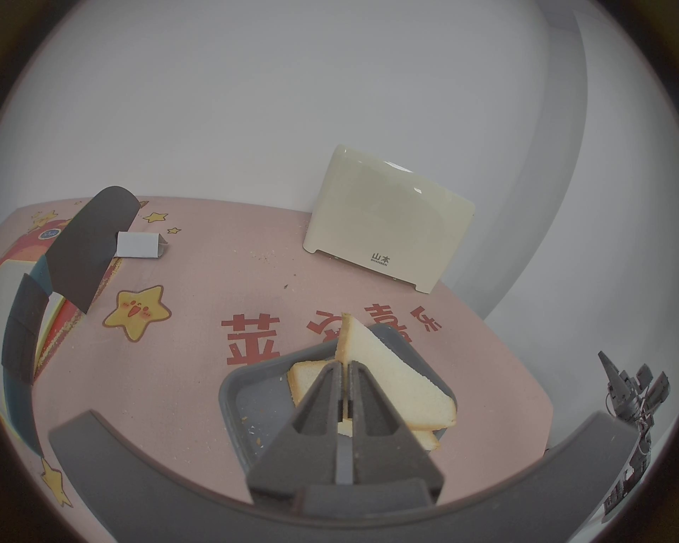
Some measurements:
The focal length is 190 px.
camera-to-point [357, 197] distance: 0.229 metres.
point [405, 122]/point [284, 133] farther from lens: Point [405, 122].
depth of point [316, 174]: 0.395 metres.
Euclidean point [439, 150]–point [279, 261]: 0.582 metres.
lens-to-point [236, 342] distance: 0.124 metres.
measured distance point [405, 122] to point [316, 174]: 0.278 metres.
